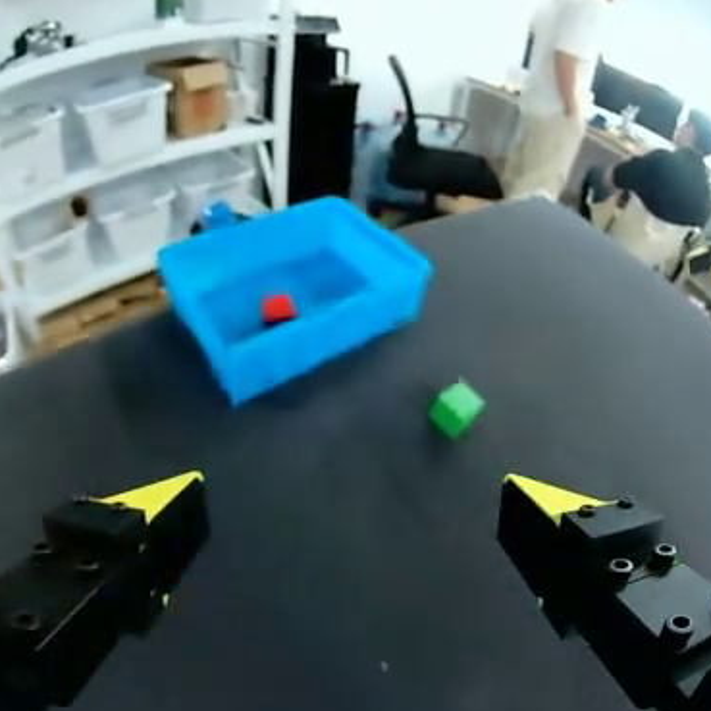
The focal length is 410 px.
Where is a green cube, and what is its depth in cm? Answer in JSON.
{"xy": [457, 407], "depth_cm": 33.0}
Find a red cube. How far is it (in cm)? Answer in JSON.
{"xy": [278, 307], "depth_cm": 38.9}
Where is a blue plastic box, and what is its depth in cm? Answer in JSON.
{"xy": [355, 278], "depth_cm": 48.0}
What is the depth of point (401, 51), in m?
1.904
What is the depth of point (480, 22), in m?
2.022
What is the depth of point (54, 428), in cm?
28.6
